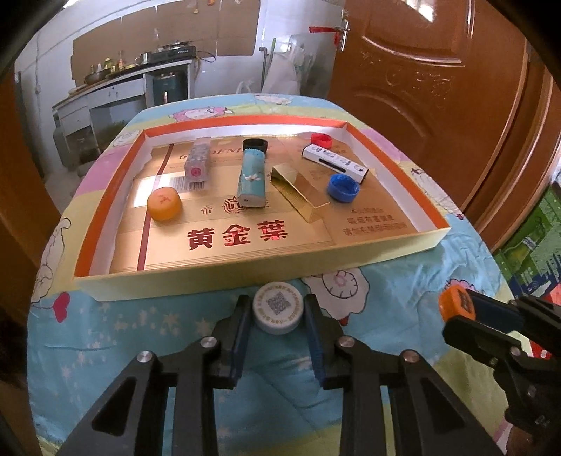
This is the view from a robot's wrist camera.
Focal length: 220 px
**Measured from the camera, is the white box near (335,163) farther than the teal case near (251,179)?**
yes

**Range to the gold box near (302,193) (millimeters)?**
170 mm

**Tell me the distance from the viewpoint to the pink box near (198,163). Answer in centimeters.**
17.5 cm

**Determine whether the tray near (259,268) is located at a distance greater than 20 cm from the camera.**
no

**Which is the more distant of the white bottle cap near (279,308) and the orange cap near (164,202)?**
the orange cap

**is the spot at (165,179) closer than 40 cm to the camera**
yes

